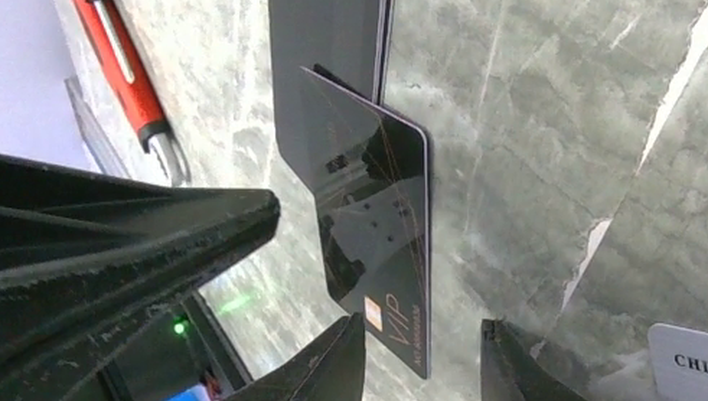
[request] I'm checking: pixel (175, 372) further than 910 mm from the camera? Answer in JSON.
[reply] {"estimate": false}
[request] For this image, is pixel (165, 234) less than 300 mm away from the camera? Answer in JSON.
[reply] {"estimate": true}
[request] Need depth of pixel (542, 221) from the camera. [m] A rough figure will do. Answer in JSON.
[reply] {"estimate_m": 0.12}
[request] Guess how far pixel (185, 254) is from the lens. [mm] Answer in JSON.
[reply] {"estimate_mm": 159}
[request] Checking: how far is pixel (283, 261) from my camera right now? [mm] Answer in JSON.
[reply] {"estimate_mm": 273}
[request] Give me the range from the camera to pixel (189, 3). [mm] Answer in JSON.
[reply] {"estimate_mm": 258}
